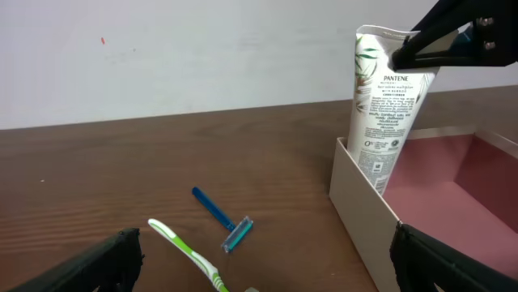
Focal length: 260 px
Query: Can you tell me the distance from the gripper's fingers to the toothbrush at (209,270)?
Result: About 19 centimetres.
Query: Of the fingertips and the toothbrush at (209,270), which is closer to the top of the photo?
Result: The fingertips.
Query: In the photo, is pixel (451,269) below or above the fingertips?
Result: Below.
